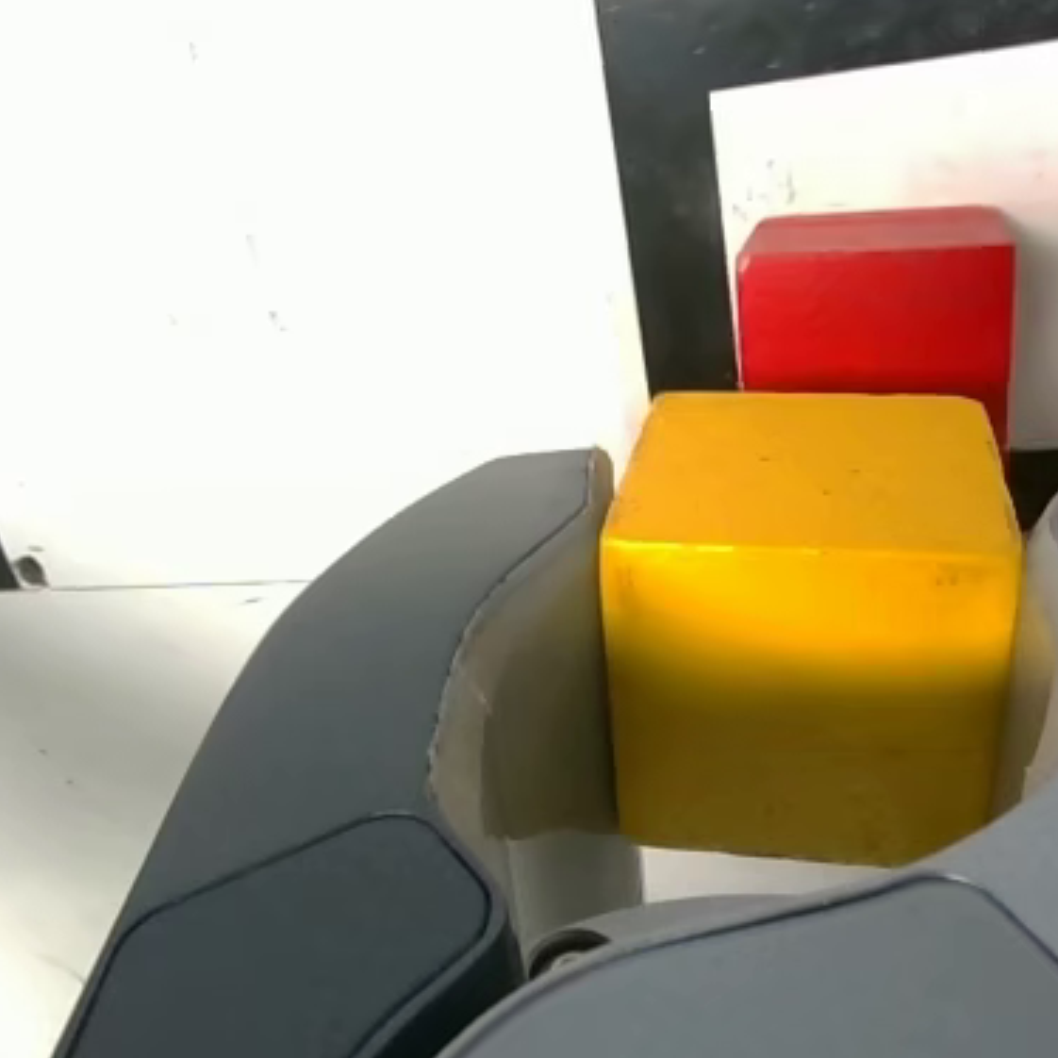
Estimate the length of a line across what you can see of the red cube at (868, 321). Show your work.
True size ≈ 3.9 cm
Endpoints: (740, 316), (1011, 328)
Size in pixels = sqrt((1011 - 740)^2 + (328 - 316)^2) = 271 px
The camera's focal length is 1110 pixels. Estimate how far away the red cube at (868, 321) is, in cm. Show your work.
Depth = focal length * true size / size in pixels = 1110 * 3.9 / 271 = 16.0 cm
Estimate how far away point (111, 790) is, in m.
0.30
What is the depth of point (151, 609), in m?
0.27
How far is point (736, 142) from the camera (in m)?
0.20
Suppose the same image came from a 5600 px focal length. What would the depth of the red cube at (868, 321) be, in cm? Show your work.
Depth = focal length * true size / size in pixels = 5600 * 3.9 / 271 = 80.6 cm
